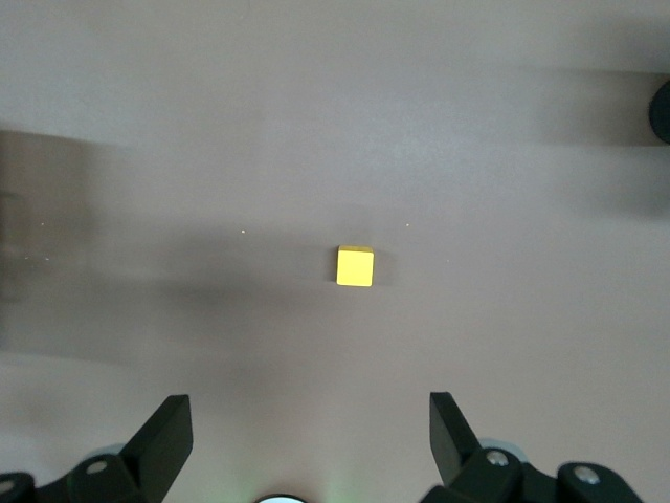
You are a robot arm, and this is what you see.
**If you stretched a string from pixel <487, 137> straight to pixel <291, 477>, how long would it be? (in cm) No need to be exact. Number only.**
63

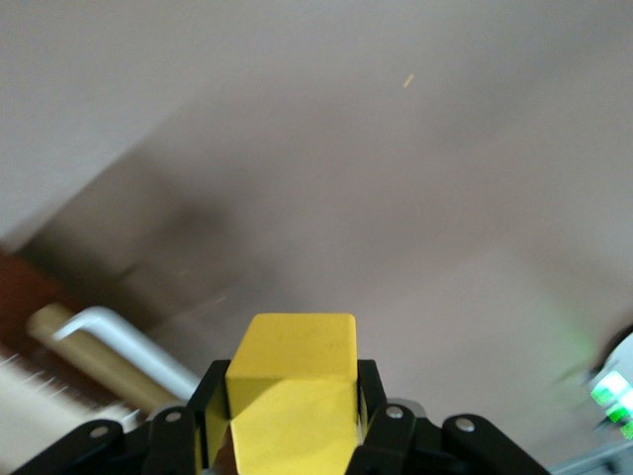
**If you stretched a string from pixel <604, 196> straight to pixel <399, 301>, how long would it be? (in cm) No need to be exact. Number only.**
25

